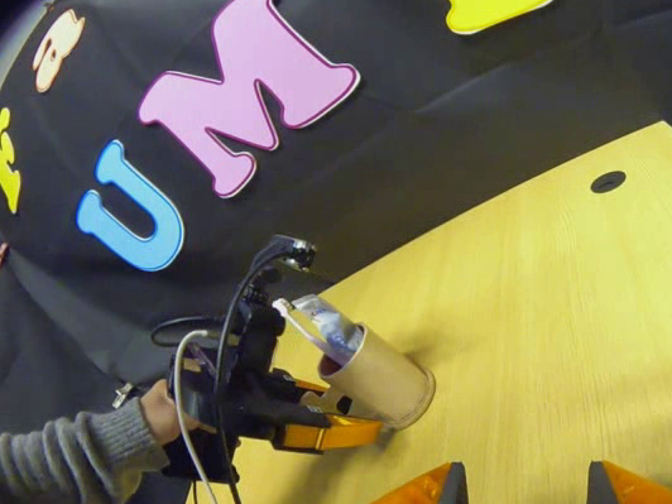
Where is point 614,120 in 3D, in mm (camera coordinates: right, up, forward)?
(388, 242, 477)

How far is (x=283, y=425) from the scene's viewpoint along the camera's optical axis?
0.31 metres

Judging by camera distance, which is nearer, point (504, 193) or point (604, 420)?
point (604, 420)

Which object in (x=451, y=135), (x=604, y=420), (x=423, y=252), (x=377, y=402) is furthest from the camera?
(x=423, y=252)

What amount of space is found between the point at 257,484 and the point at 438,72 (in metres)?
0.76

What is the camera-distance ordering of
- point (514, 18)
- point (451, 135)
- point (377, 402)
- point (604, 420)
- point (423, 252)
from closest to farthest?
point (604, 420) → point (377, 402) → point (514, 18) → point (451, 135) → point (423, 252)

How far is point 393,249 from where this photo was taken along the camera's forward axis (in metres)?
0.80

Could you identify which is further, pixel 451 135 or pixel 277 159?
pixel 277 159

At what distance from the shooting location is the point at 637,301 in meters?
0.26

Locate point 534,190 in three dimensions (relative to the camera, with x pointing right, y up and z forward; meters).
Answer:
(0.296, 0.114, 0.563)

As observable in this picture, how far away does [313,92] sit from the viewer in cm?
60.1

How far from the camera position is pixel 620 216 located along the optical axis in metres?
0.36

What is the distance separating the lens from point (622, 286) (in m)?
0.29

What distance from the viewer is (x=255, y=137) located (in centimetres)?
68.0

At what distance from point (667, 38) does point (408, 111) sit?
1.311ft

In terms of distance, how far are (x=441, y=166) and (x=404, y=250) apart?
210mm

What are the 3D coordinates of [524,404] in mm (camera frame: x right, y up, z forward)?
(147, -144, 284)

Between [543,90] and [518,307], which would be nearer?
[518,307]

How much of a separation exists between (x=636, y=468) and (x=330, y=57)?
0.65 metres

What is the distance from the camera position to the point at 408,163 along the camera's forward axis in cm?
65.0

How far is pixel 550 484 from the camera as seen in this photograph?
0.686 feet

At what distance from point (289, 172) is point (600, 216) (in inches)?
20.31

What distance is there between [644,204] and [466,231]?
30.6 centimetres
